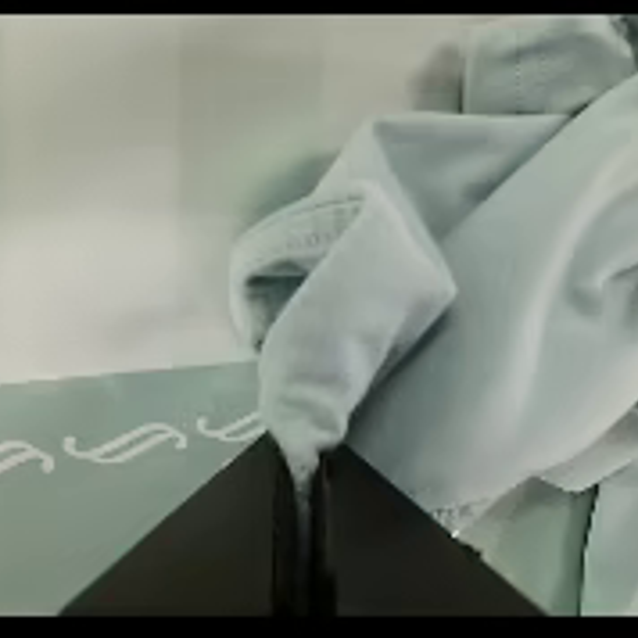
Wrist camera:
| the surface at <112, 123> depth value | 19.7 centimetres. |
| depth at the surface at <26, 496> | 20.6 centimetres. |
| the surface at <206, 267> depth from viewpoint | 21.7 centimetres. |
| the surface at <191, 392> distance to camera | 22.3 centimetres. |
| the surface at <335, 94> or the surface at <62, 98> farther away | The surface at <335, 94>. |
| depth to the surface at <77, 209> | 19.7 centimetres. |
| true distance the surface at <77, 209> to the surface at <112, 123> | 2.1 centimetres. |
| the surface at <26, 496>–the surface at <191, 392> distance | 4.7 centimetres. |
